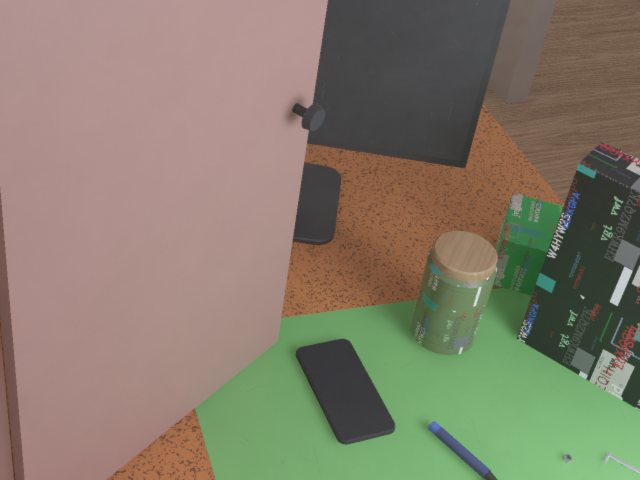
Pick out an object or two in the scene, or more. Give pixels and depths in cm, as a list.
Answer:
- marker (461,451): 122.1 cm
- jar (453,292): 127.0 cm

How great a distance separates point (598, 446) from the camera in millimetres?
1267

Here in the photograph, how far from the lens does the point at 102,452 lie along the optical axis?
110.7 cm

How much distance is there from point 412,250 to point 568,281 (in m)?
0.263

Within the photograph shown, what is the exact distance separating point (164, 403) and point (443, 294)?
348 millimetres

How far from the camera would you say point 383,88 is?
4.568 ft

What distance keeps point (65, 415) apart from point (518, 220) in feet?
2.226

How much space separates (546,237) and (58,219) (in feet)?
2.457

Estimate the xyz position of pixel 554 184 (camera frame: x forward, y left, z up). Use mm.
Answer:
(2811, -603, 143)

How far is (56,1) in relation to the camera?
737mm

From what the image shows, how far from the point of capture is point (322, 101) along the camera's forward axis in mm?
1414

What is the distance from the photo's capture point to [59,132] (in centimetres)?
80.7

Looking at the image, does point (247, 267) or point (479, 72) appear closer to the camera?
point (247, 267)

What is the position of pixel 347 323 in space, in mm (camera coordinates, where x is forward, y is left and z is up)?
(1365, -34, -104)

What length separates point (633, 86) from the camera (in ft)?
10.593

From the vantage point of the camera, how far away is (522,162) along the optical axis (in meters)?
1.676

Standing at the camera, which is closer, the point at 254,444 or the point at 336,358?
the point at 254,444
